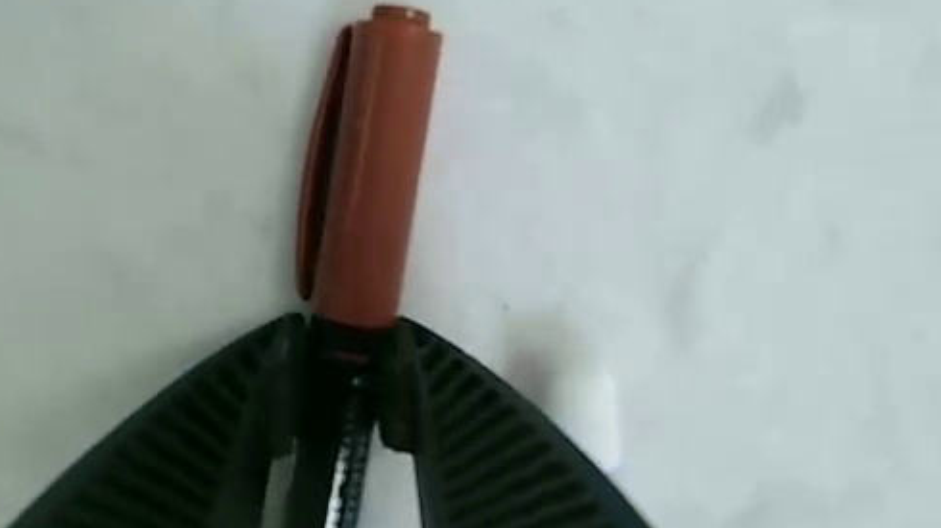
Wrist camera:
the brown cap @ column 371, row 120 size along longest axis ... 46 mm
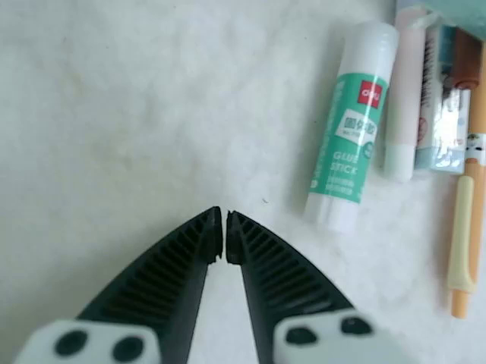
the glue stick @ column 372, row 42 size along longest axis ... 105 mm
